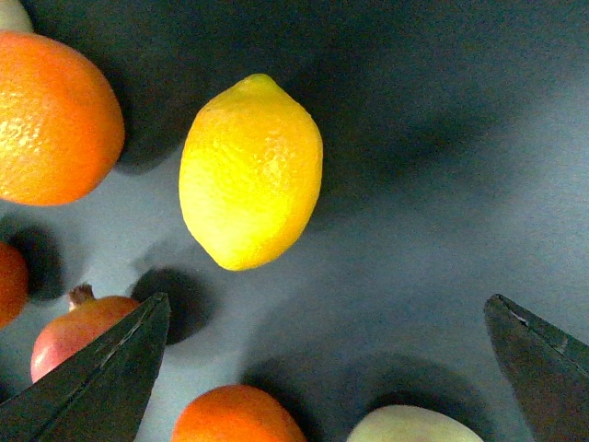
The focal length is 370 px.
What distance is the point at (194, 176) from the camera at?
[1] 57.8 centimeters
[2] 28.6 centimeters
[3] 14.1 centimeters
[3] 14.1 centimeters
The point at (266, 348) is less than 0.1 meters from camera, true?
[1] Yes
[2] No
[2] No
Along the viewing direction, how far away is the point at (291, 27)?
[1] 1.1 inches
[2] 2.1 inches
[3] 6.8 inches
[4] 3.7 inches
[3] 6.8 inches
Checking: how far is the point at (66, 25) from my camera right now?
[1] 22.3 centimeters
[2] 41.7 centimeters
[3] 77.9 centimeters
[1] 22.3 centimeters
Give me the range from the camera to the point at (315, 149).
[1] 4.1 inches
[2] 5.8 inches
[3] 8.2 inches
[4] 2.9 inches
[2] 5.8 inches
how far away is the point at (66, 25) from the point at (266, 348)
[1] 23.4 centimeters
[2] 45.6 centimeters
[1] 23.4 centimeters
